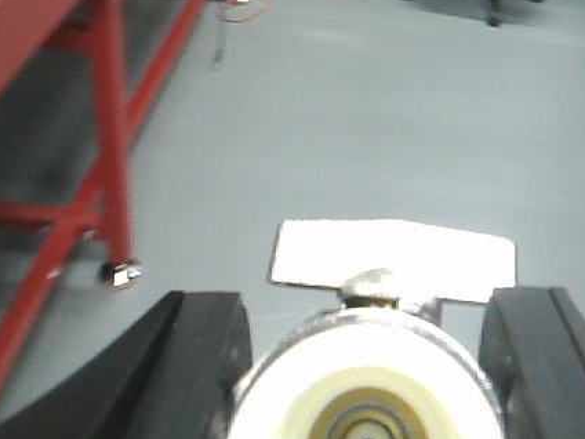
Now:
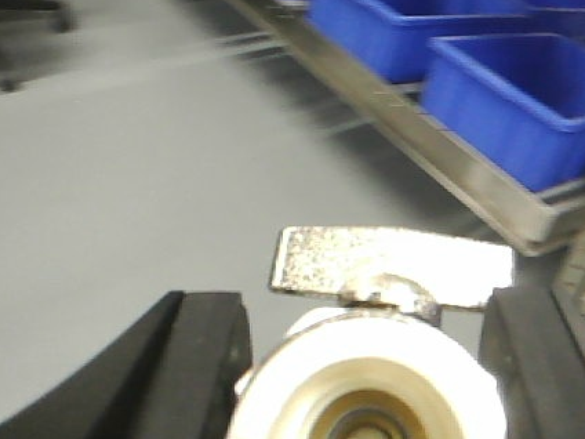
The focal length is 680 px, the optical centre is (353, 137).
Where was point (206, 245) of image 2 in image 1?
[283, 178]
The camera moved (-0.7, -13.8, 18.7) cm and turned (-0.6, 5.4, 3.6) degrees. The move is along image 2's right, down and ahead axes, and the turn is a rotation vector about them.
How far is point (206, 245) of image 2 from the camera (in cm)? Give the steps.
Same point in image 1: (283, 178)
Lens distortion: small
Corrected for the turn = (283, 178) rotated by (0.6, -5.4, -3.6) degrees = (220, 178)
Disparity in y = 178 - 245 = -67 px
Pixels from centre = 178 - 137 = 41 px
Depth = (focal length × move down - pixels from centre × move ahead) / disparity = (680 × (-13.8) - 41 × 18.7) / (-67) = (-9384 - 766.7) / (-67) = -10150.7 / (-67) = 151.5 cm
